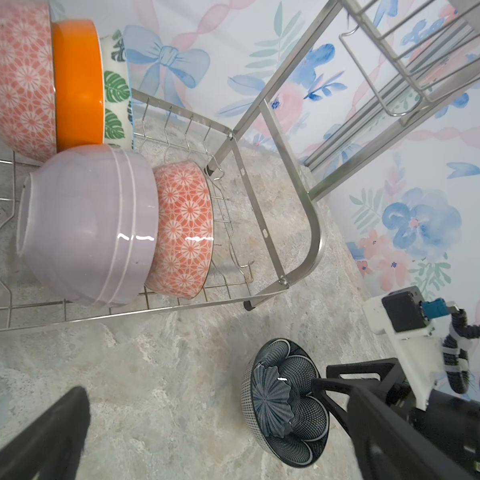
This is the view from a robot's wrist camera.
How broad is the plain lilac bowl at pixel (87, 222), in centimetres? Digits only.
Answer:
8.0
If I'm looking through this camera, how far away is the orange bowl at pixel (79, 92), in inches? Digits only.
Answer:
7.8
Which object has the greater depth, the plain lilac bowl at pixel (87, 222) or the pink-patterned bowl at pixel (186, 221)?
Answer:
pink-patterned bowl
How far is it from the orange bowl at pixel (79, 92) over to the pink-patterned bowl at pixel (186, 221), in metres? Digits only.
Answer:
0.118
